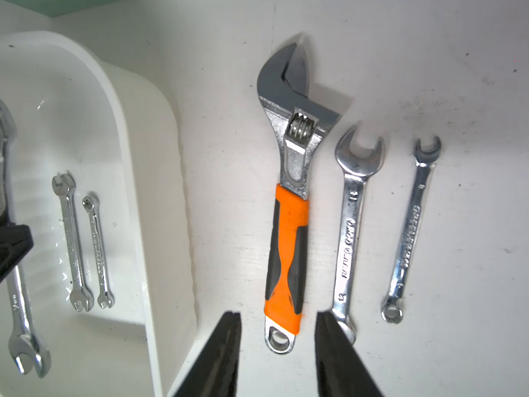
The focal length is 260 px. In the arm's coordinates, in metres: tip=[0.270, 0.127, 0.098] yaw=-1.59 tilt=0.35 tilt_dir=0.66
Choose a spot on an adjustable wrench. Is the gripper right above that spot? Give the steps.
Adjustable wrench: pixel (286, 195)
Spot straight below the gripper: (300, 236)
Error right in the picture ≈ -0.009 m
Error up in the picture ≈ 0.025 m
Picture right, in the arm's axes = (cos(yaw), sin(yaw)) = (cos(-1.59), sin(-1.59)) = (-0.019, -1.000)
Picture up, in the arm's axes = (-sin(yaw), cos(yaw)) = (1.000, -0.019)
Move = error right * picture right + error up * picture up = -0.009 * (-0.019, -1.000) + 0.025 * (1.000, -0.019) = (0.025, 0.009) m
Goal = tip + move = (0.270, 0.127) + (0.025, 0.009) = (0.295, 0.136) m
Length of the move = sqrt(0.025^2 + 0.009^2) = 0.027 m
Lined up (within 0.02 m)? 0.027 >= 0.02, so no
